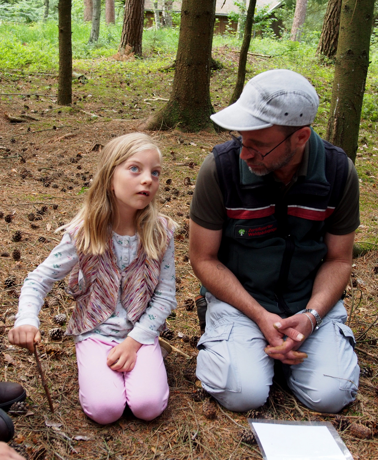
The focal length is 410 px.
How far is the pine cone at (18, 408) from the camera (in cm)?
203.1
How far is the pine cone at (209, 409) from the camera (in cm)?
216.2
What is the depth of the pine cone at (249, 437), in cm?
199.9
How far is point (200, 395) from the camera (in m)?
2.270
